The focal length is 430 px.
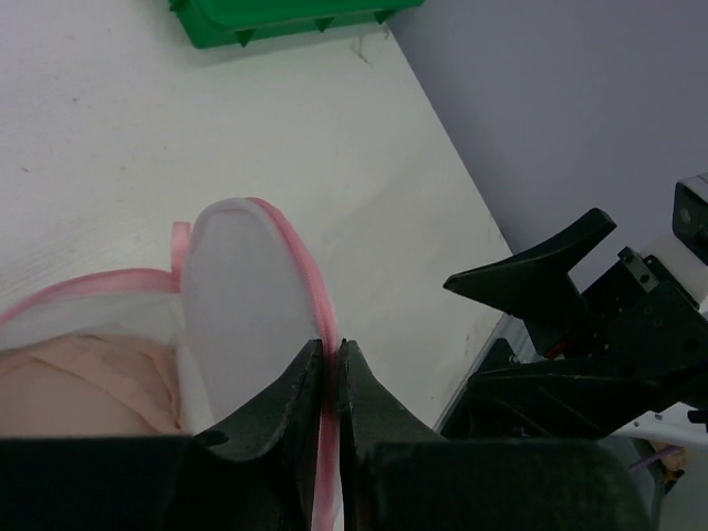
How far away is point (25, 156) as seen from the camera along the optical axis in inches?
12.54

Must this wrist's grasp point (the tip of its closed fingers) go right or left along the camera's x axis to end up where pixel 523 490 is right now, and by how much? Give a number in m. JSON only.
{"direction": "right", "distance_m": 0.020}

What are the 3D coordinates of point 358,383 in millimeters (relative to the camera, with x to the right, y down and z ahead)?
(-1, 26, 99)

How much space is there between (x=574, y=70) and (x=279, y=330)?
599 mm

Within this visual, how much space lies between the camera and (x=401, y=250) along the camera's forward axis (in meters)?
0.556

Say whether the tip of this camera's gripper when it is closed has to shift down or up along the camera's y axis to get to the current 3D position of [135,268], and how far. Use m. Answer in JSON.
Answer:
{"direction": "up", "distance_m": 0.025}

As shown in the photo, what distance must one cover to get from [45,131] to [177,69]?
135mm

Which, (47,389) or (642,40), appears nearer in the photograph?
(47,389)

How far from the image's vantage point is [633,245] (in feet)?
2.169

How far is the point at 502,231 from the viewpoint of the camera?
30.45 inches

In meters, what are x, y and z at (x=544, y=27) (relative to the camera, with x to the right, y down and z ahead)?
(0.247, -0.326, 0.574)

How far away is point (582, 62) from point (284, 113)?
406 millimetres

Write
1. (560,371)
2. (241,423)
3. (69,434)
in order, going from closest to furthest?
(241,423)
(560,371)
(69,434)

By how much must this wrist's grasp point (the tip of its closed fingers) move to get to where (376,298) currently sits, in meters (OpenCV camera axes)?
(0.026, 0.010, 0.363)

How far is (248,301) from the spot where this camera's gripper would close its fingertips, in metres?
0.063

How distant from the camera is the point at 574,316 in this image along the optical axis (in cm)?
29.8

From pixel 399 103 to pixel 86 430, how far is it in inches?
21.10

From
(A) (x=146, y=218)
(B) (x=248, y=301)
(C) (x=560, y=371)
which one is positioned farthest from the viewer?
(A) (x=146, y=218)

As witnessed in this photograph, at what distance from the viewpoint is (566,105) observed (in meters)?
0.609

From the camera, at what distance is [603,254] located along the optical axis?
2.279 ft

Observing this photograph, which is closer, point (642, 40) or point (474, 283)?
point (474, 283)

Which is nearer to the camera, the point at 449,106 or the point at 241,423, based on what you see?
the point at 241,423

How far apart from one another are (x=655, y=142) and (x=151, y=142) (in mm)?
617

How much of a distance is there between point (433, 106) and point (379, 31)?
15.2 cm

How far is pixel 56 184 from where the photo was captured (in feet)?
1.073

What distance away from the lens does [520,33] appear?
593 millimetres

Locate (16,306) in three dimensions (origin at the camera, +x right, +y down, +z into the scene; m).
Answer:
(-0.239, 0.026, 0.295)
